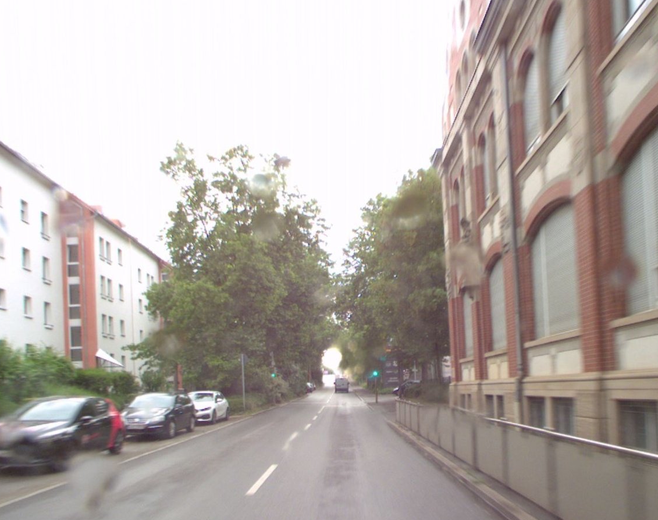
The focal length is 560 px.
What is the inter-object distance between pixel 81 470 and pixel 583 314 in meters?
9.88

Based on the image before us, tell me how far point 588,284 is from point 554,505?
5390 mm

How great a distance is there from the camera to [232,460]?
11.2 metres

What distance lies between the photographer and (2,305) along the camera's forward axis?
2979 centimetres

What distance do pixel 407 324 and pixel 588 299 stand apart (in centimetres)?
2071

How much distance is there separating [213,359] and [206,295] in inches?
142

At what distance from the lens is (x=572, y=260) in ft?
37.8

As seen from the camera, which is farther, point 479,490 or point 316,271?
point 316,271

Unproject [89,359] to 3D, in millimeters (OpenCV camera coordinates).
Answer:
(-14993, 6170, 35145)

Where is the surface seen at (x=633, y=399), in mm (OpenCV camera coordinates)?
(4766, 2137, 8489)

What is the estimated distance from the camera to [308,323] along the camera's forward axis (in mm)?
64559

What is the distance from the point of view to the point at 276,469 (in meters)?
9.81

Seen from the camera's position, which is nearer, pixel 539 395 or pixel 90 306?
pixel 539 395

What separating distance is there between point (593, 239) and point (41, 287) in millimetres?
32162

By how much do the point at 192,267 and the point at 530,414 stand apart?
25.0 meters

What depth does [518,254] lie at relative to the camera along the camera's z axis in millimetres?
14147

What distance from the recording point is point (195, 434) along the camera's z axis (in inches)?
704

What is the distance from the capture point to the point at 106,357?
37013 mm

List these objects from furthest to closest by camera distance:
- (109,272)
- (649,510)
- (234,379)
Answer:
1. (109,272)
2. (234,379)
3. (649,510)

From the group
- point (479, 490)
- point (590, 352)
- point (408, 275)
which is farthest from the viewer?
point (408, 275)

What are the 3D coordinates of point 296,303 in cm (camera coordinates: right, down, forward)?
(-287, 396, 5025)

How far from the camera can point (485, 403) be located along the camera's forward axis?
1685cm
